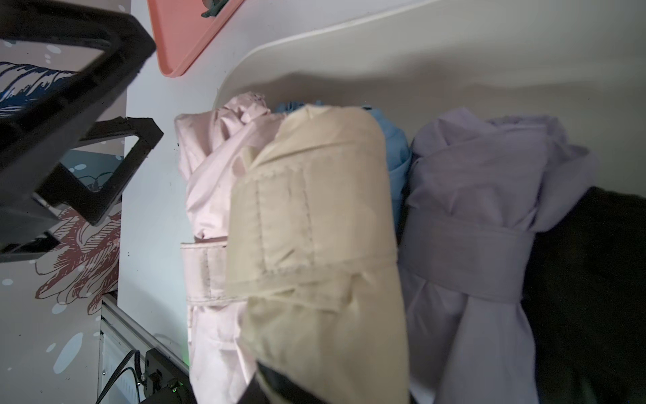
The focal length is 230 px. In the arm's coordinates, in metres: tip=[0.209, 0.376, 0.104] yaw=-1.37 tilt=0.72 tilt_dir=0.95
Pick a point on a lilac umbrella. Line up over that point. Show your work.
Lilac umbrella: at (471, 196)
Where the gripper would land: (355, 302)
Gap right in the image ≈ 0.055 m
Gap up in the image ≈ 0.052 m
Image right, in the arm's axes = (cos(yaw), sin(yaw)) = (cos(-1.37), sin(-1.37)) = (0.199, -0.980)
Image up, in the arm's axes = (-sin(yaw), cos(yaw)) = (0.980, 0.199)
Move = gap right · image right + gap up · image up = 0.055 · (0.199, -0.980) + 0.052 · (0.980, 0.199) = (0.062, -0.044) m
New position = tip + move = (0.209, 0.376) + (0.062, -0.044) = (0.271, 0.332) m
Distance to move = √(0.062² + (-0.044)²) = 0.076 m
Already lined up (within 0.02 m)? 0.076 ≥ 0.02, so no
